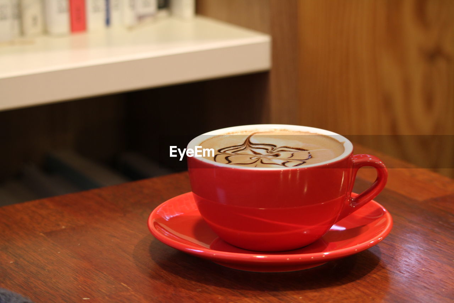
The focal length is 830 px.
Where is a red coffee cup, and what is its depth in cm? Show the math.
Location: (278, 195)
Edge pixels: (195, 200), (383, 187)
Span in pixels = √((383 − 195)² + (200 − 187)²) = 188 px
True span ≈ 11.7 cm
Distance = focal length × true span ÷ span in pixels = 830 × 11.7 ÷ 188 = 51.7 cm
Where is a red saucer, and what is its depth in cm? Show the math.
Location: (210, 247)
Edge pixels: (150, 230), (384, 238)
Span in pixels = √((384 − 150)² + (238 − 230)²) = 234 px
True span ≈ 15.4 cm
Distance = focal length × true span ÷ span in pixels = 830 × 15.4 ÷ 234 = 54.6 cm
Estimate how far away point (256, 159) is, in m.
0.534
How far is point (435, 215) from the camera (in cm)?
62.4
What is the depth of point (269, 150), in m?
0.549
